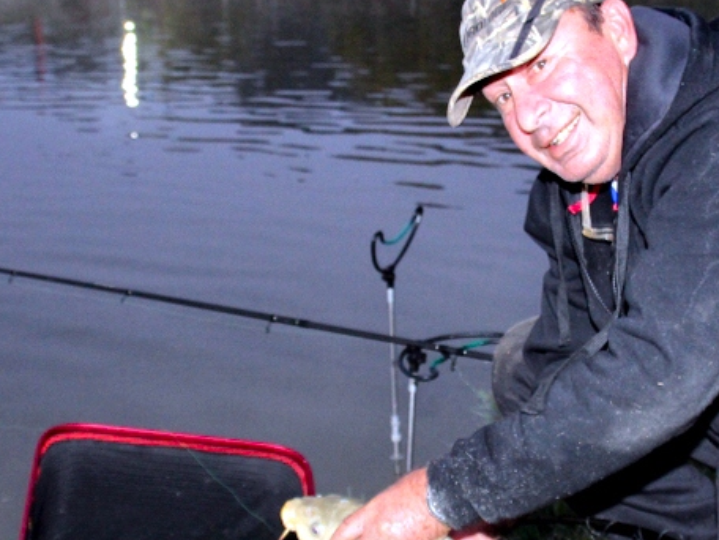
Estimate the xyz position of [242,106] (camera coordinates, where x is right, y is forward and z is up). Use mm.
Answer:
(-1209, 13078, 1695)

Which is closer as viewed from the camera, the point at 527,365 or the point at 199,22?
the point at 527,365

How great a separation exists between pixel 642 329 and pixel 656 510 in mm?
837

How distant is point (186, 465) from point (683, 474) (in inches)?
45.3

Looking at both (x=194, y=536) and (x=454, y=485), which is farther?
(x=194, y=536)

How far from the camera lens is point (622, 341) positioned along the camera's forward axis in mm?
2025

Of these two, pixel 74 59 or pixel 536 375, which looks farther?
pixel 74 59

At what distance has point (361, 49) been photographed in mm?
17770

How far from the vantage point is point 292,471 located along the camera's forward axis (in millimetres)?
2861

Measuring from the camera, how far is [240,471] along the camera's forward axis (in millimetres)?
2888

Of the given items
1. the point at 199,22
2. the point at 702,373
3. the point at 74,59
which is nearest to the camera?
the point at 702,373

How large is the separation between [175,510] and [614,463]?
1342 mm

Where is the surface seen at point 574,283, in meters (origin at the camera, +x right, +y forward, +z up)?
(0.49, 2.77, -0.03)

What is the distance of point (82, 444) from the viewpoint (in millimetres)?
2876

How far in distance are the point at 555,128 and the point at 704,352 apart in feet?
1.83

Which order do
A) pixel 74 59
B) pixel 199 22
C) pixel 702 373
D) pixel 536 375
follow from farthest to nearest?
pixel 199 22, pixel 74 59, pixel 536 375, pixel 702 373

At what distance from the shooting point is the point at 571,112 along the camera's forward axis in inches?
89.4

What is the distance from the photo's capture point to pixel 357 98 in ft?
43.8

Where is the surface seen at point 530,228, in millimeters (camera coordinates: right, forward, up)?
(407, 2893, 99)

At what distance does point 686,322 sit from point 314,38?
18052 mm

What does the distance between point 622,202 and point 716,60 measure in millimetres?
311

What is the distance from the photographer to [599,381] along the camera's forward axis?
2.01 metres

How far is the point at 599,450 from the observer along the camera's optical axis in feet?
6.58
